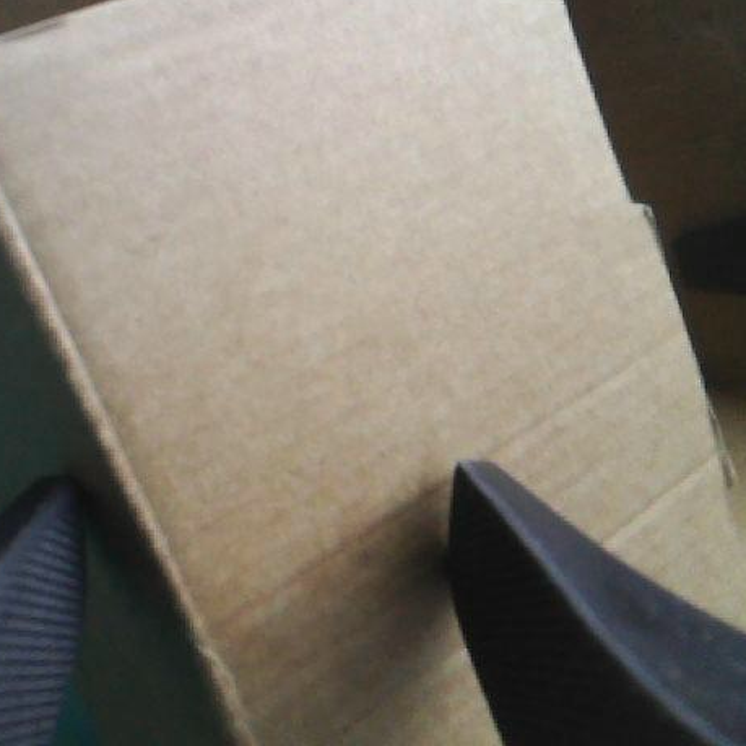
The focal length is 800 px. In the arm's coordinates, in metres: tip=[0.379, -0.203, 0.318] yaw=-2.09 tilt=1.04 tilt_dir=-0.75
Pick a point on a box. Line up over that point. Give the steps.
Box: at (238, 246)
Spot straight below the gripper: (269, 526)
Gap right in the image ≈ -0.013 m
Gap up in the image ≈ 0.029 m
Image right, in the arm's axes = (cos(yaw), sin(yaw)) = (cos(-2.09), sin(-2.09)) = (-0.496, -0.868)
Image up, in the arm's axes = (-sin(yaw), cos(yaw)) = (0.868, -0.496)
Move = gap right × image right + gap up × image up = -0.013 × (-0.496, -0.868) + 0.029 × (0.868, -0.496) = (0.032, -0.003) m
Target = tip + move = (0.379, -0.203) + (0.032, -0.003) = (0.411, -0.206) m
Length of the move = √(0.032² + (-0.003)²) = 0.032 m
Lined up before moving (within 0.02 m)? 0.032 ≥ 0.02, so no
